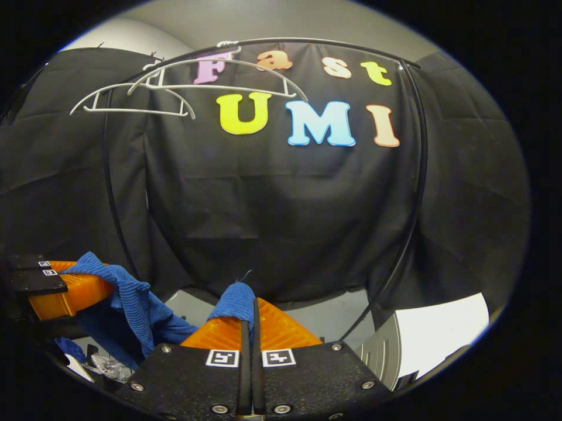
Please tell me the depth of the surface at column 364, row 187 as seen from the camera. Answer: 36.6 inches
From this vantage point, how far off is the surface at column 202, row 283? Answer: 44.8 inches
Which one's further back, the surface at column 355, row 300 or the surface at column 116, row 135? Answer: the surface at column 355, row 300
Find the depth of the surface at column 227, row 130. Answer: 34.4 inches
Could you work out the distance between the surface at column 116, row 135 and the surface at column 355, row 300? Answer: 76.3 inches
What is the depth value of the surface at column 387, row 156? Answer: 35.0 inches
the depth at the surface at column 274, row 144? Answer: 35.1 inches
